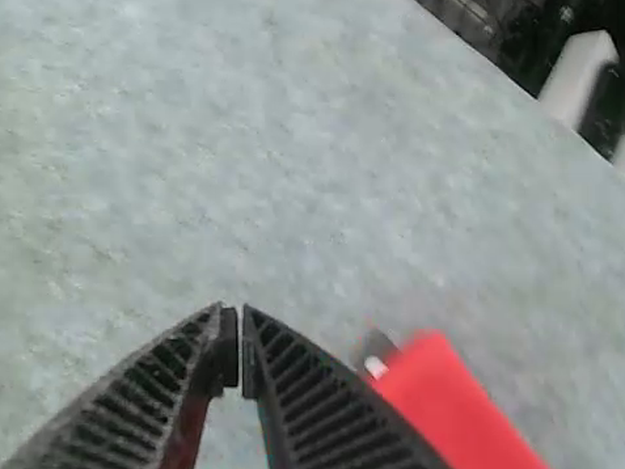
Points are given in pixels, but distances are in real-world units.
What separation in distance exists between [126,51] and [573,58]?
112.0 cm

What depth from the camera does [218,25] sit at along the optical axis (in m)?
0.313

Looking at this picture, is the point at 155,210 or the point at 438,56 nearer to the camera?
the point at 155,210

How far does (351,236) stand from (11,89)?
0.181 m

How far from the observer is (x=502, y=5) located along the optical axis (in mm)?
1325

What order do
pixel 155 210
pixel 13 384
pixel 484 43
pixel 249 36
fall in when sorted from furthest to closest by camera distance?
1. pixel 484 43
2. pixel 249 36
3. pixel 155 210
4. pixel 13 384

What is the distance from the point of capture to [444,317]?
322 millimetres

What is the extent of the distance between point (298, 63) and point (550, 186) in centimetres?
16.4

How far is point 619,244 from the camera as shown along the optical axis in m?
0.368

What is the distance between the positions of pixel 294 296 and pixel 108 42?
6.19 inches

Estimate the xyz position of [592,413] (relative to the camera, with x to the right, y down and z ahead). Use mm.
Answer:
(154, 99, 341)

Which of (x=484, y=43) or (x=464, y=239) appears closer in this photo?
(x=464, y=239)

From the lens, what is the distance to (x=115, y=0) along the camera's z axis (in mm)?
298

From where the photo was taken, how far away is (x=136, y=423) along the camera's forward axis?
0.095 m

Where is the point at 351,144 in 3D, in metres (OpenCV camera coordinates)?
(0.021, -0.048, 0.325)

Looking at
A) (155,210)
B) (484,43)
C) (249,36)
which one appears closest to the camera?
(155,210)

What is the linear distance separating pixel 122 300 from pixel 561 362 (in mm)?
238

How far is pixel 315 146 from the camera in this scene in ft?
1.042

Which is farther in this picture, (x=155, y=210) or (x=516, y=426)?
(x=516, y=426)

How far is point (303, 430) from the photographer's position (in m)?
0.097

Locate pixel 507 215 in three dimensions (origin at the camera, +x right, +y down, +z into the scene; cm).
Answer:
(11.0, -1.1, 34.7)

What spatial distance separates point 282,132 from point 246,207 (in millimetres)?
46

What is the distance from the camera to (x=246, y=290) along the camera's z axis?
11.43 inches
